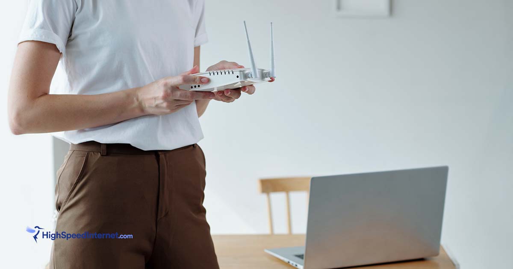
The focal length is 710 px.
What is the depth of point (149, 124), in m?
1.22
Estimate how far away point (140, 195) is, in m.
1.20
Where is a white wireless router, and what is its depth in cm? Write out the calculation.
Position in the image: (236, 74)
Edge pixels: (182, 89), (274, 57)
Apparent size = √((274 − 182)² + (89 − 57)²) = 97 px
Physical size ≈ 16.0 cm
Depth = focal length × physical size ÷ apparent size = 710 × 16.0 ÷ 97 = 117.1 cm
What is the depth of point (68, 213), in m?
1.18
